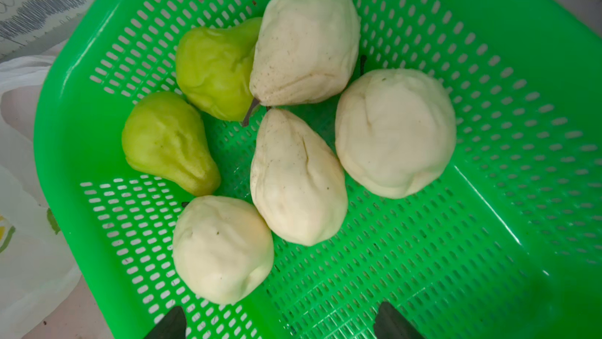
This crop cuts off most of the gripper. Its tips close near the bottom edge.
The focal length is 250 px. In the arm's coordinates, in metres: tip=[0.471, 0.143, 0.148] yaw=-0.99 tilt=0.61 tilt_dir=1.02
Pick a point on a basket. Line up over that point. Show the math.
Basket: pixel (502, 75)
Where the gripper would land: (319, 252)
Offset right in the picture: about 0.100 m
Offset up in the picture: about 0.101 m
Picture right, in the arm's axes = (cos(yaw), sin(yaw)) = (cos(-0.99), sin(-0.99)) = (0.549, -0.836)
Picture up, in the arm's axes = (-sin(yaw), cos(yaw)) = (0.836, 0.549)
Move = offset right * picture right + offset up * picture up = 0.100 * (0.549, -0.836) + 0.101 * (0.836, 0.549) = (0.139, -0.028) m
Goal = tip + move = (0.471, 0.143) + (0.139, -0.028) = (0.610, 0.115) m
Length of the move = sqrt(0.139^2 + (-0.028)^2) = 0.142 m
Already lined up (within 0.02 m)? 0.142 >= 0.02, so no
